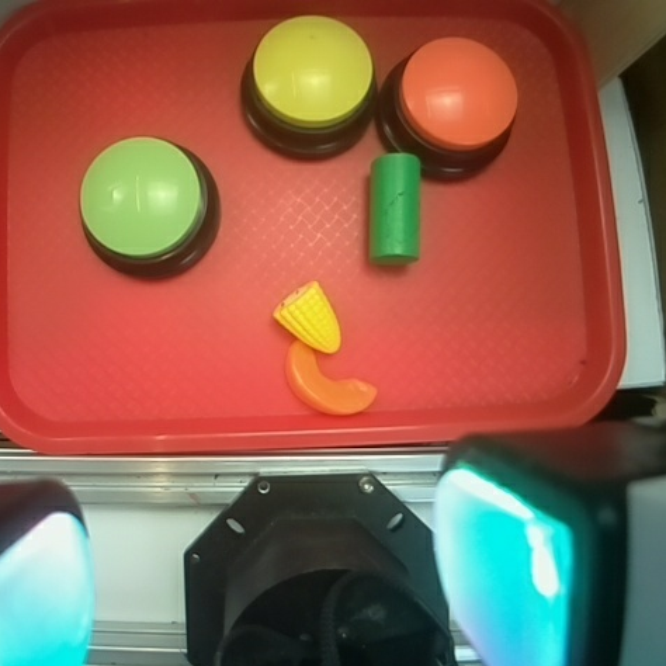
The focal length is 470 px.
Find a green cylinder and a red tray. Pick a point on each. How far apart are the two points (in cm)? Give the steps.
Green cylinder: at (394, 208), depth ≈ 26.8 cm
Red tray: at (38, 394), depth ≈ 29.1 cm
Difference in the image plane ≈ 24.6 cm
Depth difference = 29.1 - 26.8 = 2.3 cm
Total distance = sqrt(difference in the image plane^2 + depth difference^2) = sqrt(24.6^2 + 2.3^2) = 24.7 cm
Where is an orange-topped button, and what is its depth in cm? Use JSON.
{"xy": [453, 96], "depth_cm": 26.1}
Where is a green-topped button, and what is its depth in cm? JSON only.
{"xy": [142, 197], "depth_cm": 25.7}
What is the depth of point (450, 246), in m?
0.294
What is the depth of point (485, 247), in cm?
29.4
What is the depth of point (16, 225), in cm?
29.5
